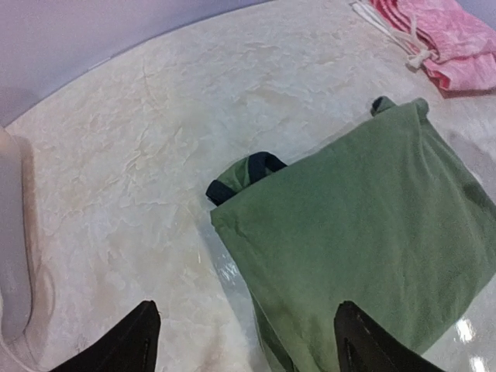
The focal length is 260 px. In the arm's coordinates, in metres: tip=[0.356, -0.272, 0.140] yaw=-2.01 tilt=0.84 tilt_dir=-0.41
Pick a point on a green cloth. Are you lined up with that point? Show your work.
Green cloth: pixel (380, 222)
Going straight down, the gripper lands at: (251, 302)
Gap right in the picture ≈ 0.120 m
Gap up in the picture ≈ 0.065 m
Picture right, in the arm's axes = (cos(yaw), sin(yaw)) = (cos(-2.01), sin(-2.01)) = (-0.425, -0.905)
Picture up, in the arm's axes = (-sin(yaw), cos(yaw)) = (0.905, -0.425)
Move = gap right · picture right + gap up · picture up = 0.120 · (-0.425, -0.905) + 0.065 · (0.905, -0.425) = (0.008, -0.136) m
Target = tip + move = (0.356, -0.272) + (0.008, -0.136) = (0.364, -0.408) m
Distance to move = √(0.008² + (-0.136)²) = 0.136 m
Lined up (within 0.02 m)? 0.136 ≥ 0.02, so no
